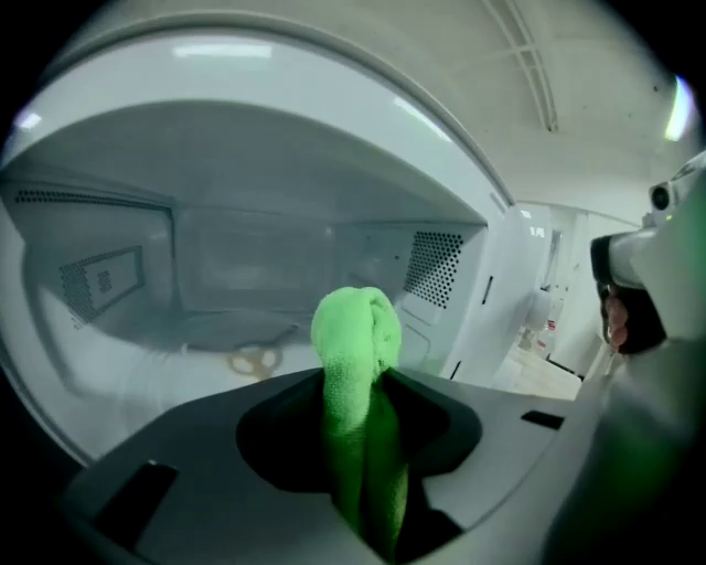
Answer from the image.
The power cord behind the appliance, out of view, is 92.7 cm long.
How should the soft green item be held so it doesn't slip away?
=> Pinch a bunched fold firmly
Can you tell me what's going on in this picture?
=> A gripper holds a green cloth in front of an open, white microwave interior, with a second gripper-like device held in a hand at the right.
Length of the straight line joining the cloth at (356, 330) and the three-armed hub at (255, 359)? Measure in m. Format: JSON
=> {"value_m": 0.157}
From where this photo was taken, how far away is the cloth at (356, 330)? Measure in m. Format: JSON
=> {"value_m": 0.086}
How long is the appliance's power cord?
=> 92.7 cm
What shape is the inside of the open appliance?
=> Boxy, like a rectangular cavity
